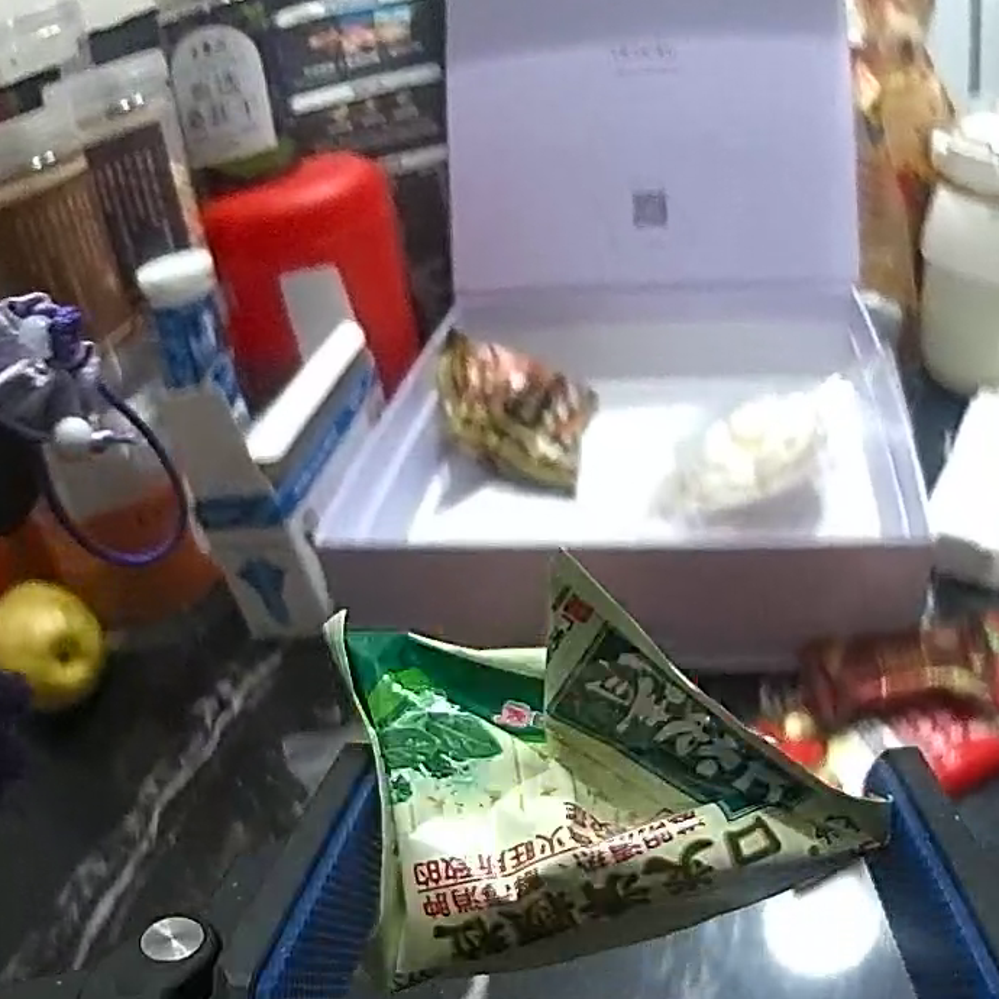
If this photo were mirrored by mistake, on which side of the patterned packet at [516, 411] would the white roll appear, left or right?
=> left
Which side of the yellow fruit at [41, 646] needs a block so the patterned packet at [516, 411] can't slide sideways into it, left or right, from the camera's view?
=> right
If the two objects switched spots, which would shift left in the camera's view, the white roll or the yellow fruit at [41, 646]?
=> the white roll
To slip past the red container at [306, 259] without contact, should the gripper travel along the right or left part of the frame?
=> right
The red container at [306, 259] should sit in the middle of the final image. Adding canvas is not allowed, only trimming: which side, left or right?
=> right
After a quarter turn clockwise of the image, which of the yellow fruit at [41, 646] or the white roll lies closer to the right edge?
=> the white roll
